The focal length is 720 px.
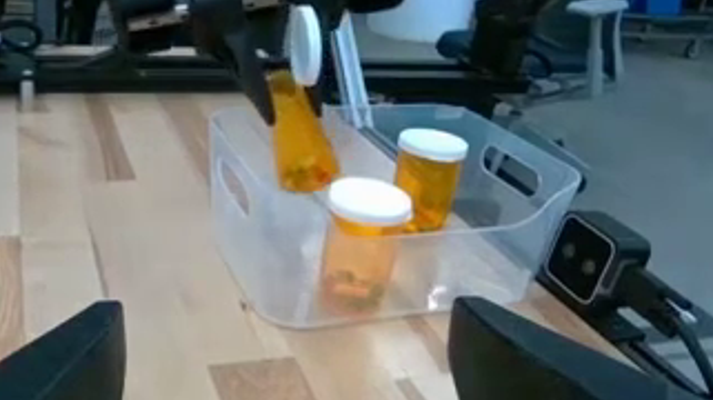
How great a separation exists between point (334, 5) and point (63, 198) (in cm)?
23.5

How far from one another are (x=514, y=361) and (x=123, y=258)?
1.260 feet

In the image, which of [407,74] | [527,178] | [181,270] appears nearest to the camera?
[181,270]

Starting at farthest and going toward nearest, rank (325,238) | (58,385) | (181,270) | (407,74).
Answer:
(407,74) → (181,270) → (325,238) → (58,385)

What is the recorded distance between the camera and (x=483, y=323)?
9.8 centimetres

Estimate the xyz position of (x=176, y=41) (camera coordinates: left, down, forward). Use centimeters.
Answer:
(11.7, -10.4, 45.8)

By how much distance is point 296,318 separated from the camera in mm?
402

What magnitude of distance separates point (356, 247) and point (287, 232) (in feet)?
0.124

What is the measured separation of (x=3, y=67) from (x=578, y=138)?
2959 mm

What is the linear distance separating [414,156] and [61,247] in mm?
229

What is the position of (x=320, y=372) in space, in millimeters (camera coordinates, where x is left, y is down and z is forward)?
(19, 89, 373)

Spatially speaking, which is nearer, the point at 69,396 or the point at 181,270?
the point at 69,396

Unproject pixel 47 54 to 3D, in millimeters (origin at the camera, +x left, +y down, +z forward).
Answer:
(330, -157, 729)

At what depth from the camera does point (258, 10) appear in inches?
17.13

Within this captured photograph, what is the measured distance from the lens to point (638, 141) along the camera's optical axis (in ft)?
11.173

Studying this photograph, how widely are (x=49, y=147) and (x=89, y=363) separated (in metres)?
0.541

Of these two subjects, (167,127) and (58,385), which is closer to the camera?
(58,385)

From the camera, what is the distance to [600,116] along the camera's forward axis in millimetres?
3677

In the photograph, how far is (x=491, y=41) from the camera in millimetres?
928

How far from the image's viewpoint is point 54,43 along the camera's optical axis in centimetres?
76.5

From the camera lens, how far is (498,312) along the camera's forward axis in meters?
0.103

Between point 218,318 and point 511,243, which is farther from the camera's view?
point 511,243

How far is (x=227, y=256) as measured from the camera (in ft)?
1.492
